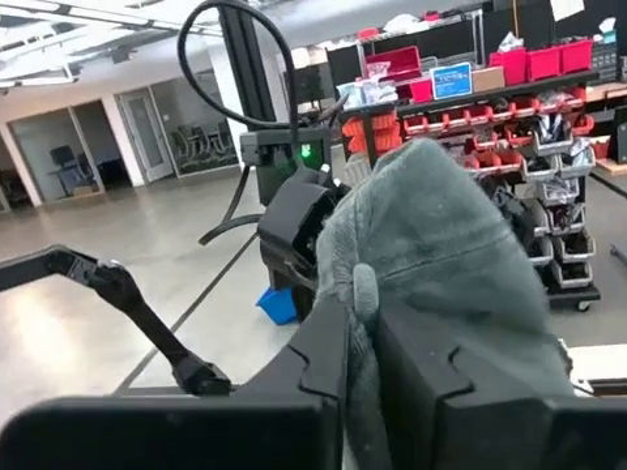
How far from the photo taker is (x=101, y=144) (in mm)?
5644

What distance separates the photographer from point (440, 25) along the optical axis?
4.152 metres

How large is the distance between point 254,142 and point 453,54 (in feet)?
14.735

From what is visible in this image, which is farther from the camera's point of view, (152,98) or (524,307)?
(152,98)

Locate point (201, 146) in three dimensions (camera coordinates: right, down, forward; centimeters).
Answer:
(-154.4, -121.5, 583.3)

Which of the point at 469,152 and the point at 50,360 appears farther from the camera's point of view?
the point at 50,360

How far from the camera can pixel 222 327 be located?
2.851 meters

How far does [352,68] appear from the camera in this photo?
176.50 inches

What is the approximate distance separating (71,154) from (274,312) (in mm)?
4457

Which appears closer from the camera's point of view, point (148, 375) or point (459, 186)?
point (459, 186)

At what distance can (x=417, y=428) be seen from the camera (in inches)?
2.67

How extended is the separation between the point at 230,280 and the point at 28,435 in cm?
361.1

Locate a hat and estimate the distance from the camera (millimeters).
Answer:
(444, 247), 102 millimeters

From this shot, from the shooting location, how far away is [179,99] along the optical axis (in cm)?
563.8

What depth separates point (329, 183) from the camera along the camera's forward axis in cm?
29.1

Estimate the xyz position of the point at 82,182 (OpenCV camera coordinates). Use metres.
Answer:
(-3.148, -0.720, 5.735)

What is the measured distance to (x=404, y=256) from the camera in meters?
0.102

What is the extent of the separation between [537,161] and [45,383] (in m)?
3.060
